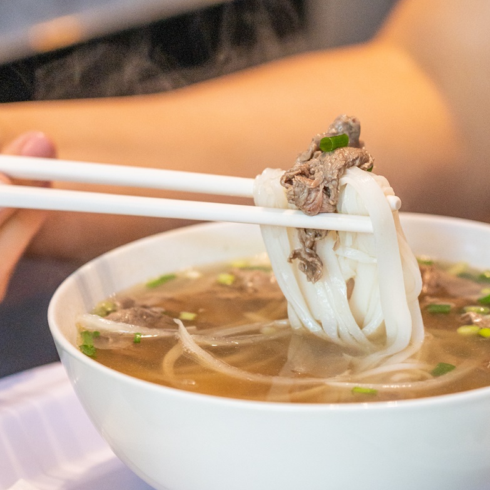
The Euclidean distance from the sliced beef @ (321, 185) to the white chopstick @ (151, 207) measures 6 cm.
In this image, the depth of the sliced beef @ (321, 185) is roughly 45 cm.
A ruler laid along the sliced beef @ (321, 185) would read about 6 cm.
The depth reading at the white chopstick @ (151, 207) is 45 cm.
